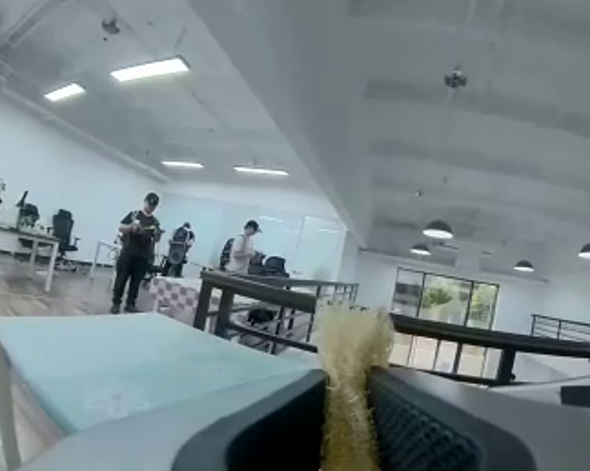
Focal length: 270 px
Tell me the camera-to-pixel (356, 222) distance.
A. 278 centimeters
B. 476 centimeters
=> B
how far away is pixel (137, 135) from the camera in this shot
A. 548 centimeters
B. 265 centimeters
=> A
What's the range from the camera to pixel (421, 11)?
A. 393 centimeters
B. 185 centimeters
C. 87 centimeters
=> B
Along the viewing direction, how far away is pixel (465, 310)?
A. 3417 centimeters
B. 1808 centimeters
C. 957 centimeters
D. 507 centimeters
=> D
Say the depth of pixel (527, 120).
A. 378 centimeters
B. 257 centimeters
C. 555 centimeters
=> B
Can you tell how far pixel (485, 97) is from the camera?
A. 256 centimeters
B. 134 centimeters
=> A
